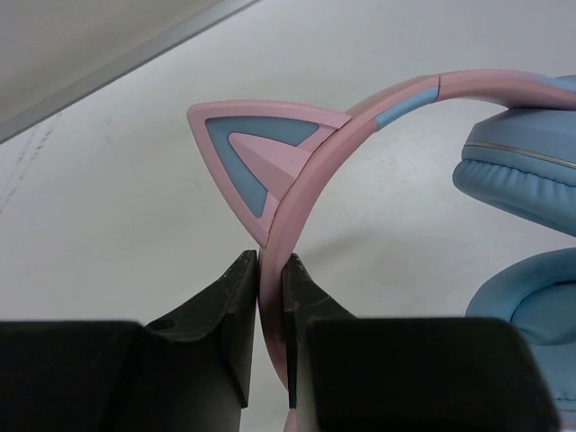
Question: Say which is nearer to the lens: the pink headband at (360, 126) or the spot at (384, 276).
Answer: the pink headband at (360, 126)

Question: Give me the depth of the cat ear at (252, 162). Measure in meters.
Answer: about 0.130 meters

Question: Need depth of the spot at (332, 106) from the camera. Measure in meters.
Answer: about 0.408 meters

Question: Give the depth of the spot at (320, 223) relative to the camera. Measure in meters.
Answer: about 0.399 meters

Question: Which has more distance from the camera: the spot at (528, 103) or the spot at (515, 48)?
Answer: the spot at (515, 48)

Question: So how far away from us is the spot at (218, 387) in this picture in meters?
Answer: about 0.061 meters

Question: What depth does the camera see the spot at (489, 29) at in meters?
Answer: about 0.393 meters

